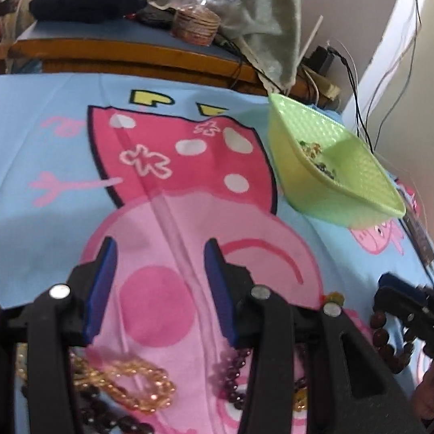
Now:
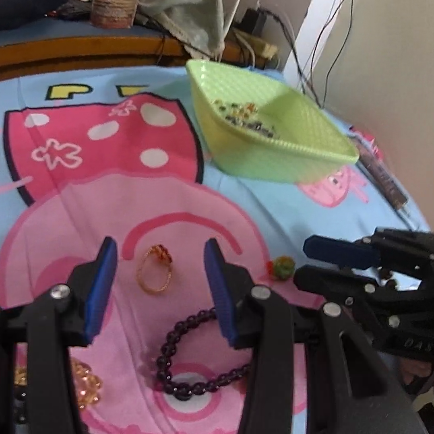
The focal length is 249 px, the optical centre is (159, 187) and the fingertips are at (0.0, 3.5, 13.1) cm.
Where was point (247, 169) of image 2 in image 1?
[312, 208]
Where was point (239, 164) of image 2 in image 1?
[309, 202]
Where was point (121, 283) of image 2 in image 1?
[204, 298]
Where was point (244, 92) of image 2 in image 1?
[312, 131]
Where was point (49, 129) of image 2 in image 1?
[136, 134]
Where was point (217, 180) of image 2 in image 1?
[288, 214]
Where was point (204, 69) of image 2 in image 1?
[282, 103]
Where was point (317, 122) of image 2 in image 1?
[373, 171]
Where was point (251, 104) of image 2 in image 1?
[317, 145]
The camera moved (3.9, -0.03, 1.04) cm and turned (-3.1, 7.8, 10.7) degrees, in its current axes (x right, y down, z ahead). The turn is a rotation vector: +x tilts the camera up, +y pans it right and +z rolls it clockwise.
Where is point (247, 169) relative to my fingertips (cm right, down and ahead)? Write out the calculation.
Same point in image 1: (312, 208)
Lens distortion: too large to triangulate
Depth by eye ≈ 19.7 cm
Right of the camera ≈ 7.3 cm
Down from the camera ≈ -1.5 cm
Offset = (right, down, depth) - fingertips = (7.3, -1.5, 19.7) - (0.0, 3.5, 13.1) = (7.3, -5.0, 6.6) cm
Between the fingers? no
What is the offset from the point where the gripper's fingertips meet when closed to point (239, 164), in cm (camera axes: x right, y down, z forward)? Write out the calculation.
Same point in image 1: (309, 202)
Lens distortion: too large to triangulate
Depth by eye ≈ 19.3 cm
Right of the camera ≈ 6.4 cm
Down from the camera ≈ -1.9 cm
Offset = (right, down, depth) - fingertips = (6.4, -1.9, 19.3) - (0.0, 3.5, 13.1) = (6.4, -5.4, 6.2) cm
Between the fingers? no
